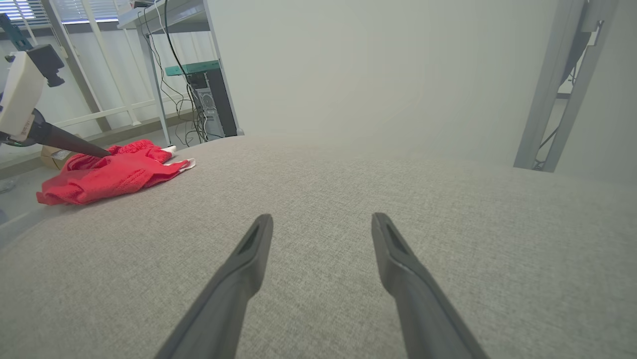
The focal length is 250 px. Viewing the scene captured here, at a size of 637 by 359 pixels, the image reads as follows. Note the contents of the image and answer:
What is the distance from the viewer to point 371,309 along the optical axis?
119mm

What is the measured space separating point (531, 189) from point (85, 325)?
1.094ft

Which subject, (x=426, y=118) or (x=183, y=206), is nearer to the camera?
(x=183, y=206)

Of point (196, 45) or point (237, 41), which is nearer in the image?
point (237, 41)

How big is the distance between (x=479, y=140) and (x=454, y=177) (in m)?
0.369

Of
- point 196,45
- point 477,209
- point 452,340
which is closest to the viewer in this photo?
point 452,340

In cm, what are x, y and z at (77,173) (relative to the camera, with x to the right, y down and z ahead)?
(-29.5, -0.5, 29.2)

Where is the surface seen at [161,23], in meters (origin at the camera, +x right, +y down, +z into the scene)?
(-0.677, -0.669, 1.039)

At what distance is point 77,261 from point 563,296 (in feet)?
1.036

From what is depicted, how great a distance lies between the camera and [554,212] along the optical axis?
0.561 ft

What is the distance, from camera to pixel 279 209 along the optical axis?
207 millimetres

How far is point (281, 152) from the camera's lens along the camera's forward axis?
35.6cm

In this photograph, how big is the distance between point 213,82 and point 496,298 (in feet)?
5.351

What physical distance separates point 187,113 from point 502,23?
7.516ft

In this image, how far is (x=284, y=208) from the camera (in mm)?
208

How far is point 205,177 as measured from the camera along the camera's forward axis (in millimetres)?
290

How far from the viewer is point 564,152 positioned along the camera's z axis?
44.5 centimetres

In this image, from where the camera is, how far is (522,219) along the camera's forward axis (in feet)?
0.548

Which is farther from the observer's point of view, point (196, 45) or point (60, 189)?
point (196, 45)

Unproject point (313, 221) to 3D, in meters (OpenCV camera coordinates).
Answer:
(-0.003, 0.033, 0.186)

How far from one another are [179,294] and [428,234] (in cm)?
15.8

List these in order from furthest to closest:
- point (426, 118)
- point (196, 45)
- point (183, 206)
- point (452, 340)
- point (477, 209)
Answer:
point (196, 45) → point (426, 118) → point (183, 206) → point (477, 209) → point (452, 340)

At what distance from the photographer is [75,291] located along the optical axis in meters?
0.159
